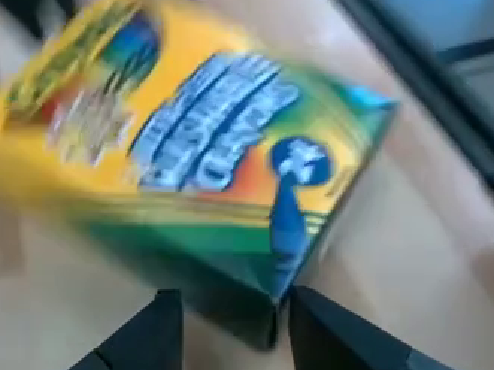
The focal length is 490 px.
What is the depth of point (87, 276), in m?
0.140
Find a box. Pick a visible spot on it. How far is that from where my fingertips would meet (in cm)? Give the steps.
Where the fingertips would meet: at (234, 311), depth: about 11.0 cm
Box: at (270, 308), depth: about 11.0 cm
Forward = object depth - fingertip depth = 11.0 - 11.0 = 0.0 cm
Right of the fingertips: about 0.8 cm
Down from the fingertips: about -0.1 cm
Total distance = sqrt(forward^2 + right^2 + down^2) = sqrt(0.0^2 + 0.8^2 + (-0.1)^2) = 0.8 cm
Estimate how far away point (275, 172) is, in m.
0.116
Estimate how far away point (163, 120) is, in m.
0.125
